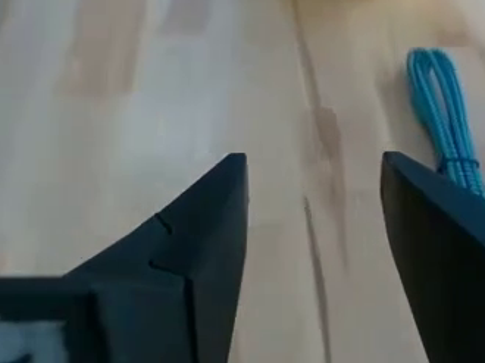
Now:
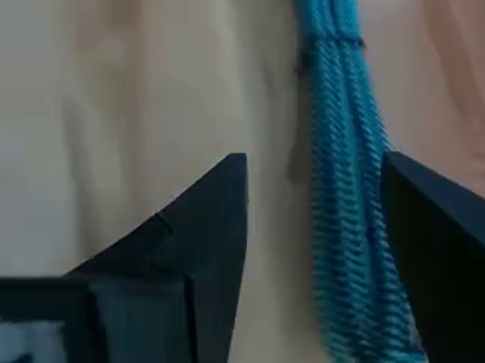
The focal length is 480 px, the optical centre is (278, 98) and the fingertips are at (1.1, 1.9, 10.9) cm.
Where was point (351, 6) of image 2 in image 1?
[468, 141]
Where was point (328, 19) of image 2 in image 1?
[453, 149]
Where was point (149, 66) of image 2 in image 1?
[347, 181]
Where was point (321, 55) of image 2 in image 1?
[450, 171]
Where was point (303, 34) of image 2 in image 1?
[438, 160]
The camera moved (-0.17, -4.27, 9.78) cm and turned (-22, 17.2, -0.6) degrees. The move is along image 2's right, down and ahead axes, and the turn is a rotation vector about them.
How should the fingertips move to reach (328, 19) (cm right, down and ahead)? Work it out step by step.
In image 1: (453, 149)
Lens distortion: small
With the camera's turn undone = (453, 149) rotated by (22, -17.2, 0.6) degrees = (304, -37)
Parallax in y = -37 - 19 = -56 px
Pixels from centre = -37 - 98 = -135 px
Depth = (focal length * move down - pixels from centre * move ahead) / parallax = (480 * (-4.27) - (-135) * 9.78) / (-56) = (-2049.6 - (-1320.3)) / (-56) = -729.3 / (-56) = 13.0 cm
Right of the camera = (x - centre x) * depth / focal length = (328 - 278) * 13.0 / 480 = 1.4 cm
Down from the camera = (y - centre y) * depth / focal length = (19 - 98) * 13.0 / 480 = -2.1 cm
From the fingertips = (right, down, depth) - fingertips = (1.4, -2.1, 13.0) - (1.1, 1.9, 10.9) = (0.3, -4.0, 2.1) cm
Is that point where the fingertips would close? no
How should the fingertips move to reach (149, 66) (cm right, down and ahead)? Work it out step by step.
In image 1: (347, 181)
Lens distortion: small
With the camera's turn undone = (347, 181) rotated by (22, -17.2, 0.6) degrees = (200, -7)
Parallax in y = -7 - 66 = -73 px
Pixels from centre = -7 - 98 = -105 px
Depth = (focal length * move down - pixels from centre * move ahead) / parallax = (480 * (-4.27) - (-105) * 9.78) / (-73) = (-2049.6 - (-1026.9)) / (-73) = -1022.7 / (-73) = 14.0 cm
Right of the camera = (x - centre x) * depth / focal length = (149 - 278) * 14.0 / 480 = -3.8 cm
Down from the camera = (y - centre y) * depth / focal length = (66 - 98) * 14.0 / 480 = -0.9 cm
From the fingertips = (right, down, depth) - fingertips = (-3.8, -0.9, 14.0) - (1.1, 1.9, 10.9) = (-4.9, -2.8, 3.1) cm
Is that point where the fingertips would close? no
